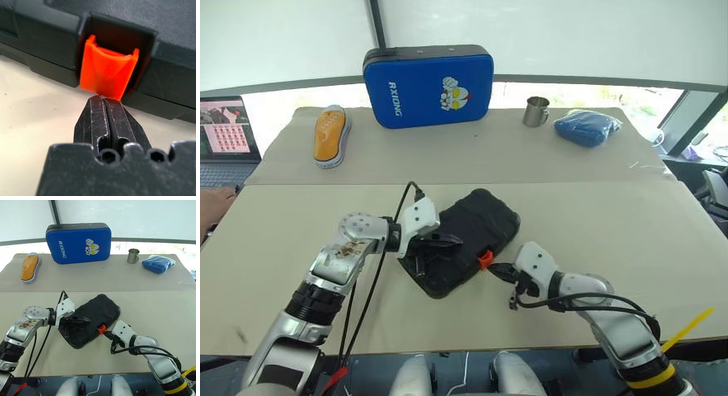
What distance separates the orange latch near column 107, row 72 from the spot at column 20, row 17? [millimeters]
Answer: Approximately 51mm
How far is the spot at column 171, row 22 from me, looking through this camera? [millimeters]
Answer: Approximately 78mm
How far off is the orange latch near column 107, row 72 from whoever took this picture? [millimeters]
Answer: Approximately 83mm
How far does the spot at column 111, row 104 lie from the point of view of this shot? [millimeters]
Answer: Approximately 86mm
